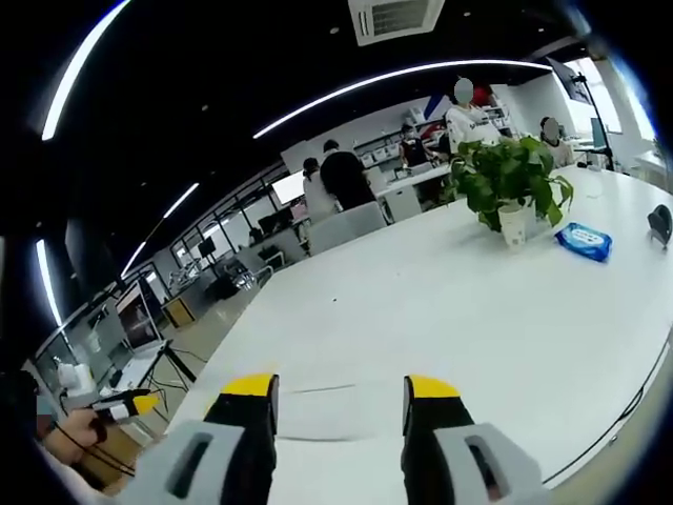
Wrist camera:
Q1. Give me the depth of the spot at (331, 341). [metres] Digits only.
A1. 0.49

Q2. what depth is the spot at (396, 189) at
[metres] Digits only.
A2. 2.68

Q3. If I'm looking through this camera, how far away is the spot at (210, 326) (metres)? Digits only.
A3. 2.99

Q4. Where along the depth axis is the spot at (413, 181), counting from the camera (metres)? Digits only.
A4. 2.71

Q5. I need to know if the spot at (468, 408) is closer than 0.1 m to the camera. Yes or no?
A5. No

